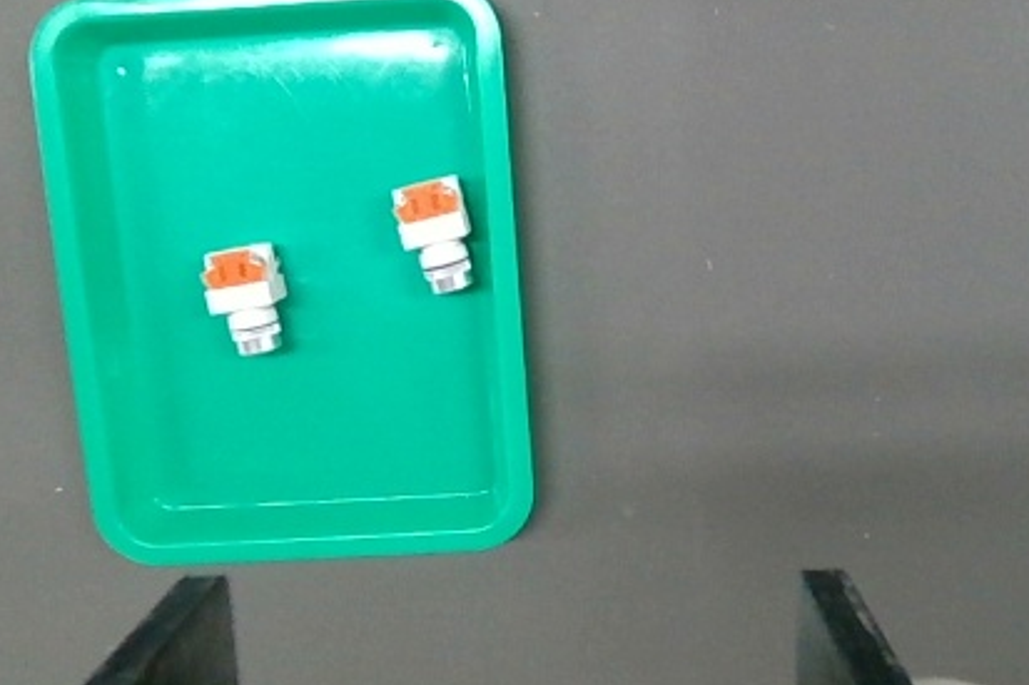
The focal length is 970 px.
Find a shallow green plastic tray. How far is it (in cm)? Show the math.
Pixel: (220, 118)
Opposite edges: (62, 288), (514, 257)
Apparent span = √((514 − 62)² + (288 − 257)²) = 453 px
Real span ≈ 26.2 cm
Depth = focal length × real span / apparent span = 970 × 26.2 / 453 = 56.1 cm
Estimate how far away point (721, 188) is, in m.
0.568
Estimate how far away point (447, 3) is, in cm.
53.4
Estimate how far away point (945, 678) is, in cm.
61.1
